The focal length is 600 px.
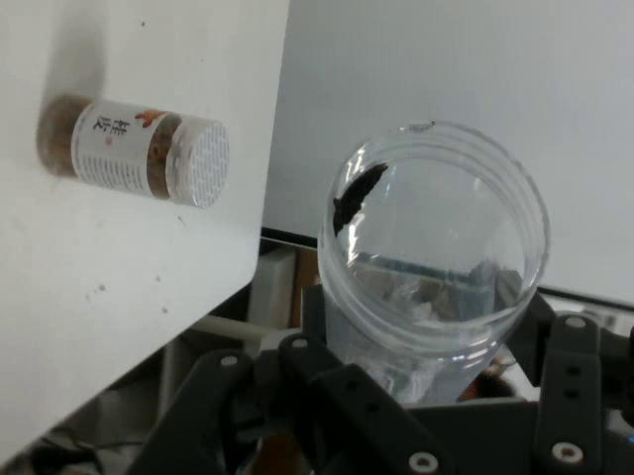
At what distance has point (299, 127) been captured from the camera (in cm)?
114.8

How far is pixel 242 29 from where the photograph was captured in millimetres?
706

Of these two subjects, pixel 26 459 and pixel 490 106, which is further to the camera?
pixel 490 106

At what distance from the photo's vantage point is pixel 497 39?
1.000 m

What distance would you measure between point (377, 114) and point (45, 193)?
0.754 meters

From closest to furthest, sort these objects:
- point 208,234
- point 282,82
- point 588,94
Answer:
point 208,234
point 588,94
point 282,82

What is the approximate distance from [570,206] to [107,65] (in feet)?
2.800

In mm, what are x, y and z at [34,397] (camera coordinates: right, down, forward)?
(-223, 126, 477)

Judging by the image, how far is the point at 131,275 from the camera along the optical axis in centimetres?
58.2

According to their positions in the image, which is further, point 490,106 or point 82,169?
point 490,106

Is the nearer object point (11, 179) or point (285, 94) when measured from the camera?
point (11, 179)

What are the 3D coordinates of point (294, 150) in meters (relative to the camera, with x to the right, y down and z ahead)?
(-0.046, -0.169, 1.168)

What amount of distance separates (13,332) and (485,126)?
0.846 meters

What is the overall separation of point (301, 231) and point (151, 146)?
831 millimetres

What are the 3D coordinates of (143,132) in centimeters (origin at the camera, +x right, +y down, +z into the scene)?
(-11.7, -7.1, 40.5)

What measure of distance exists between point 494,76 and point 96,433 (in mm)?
1279

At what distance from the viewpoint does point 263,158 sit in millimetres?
860

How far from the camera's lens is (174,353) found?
4.697 ft

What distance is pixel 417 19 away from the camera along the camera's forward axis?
101.8 centimetres

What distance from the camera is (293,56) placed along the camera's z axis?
3.588 feet

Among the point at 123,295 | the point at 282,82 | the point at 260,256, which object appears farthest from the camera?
the point at 260,256

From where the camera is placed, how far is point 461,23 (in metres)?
1.004
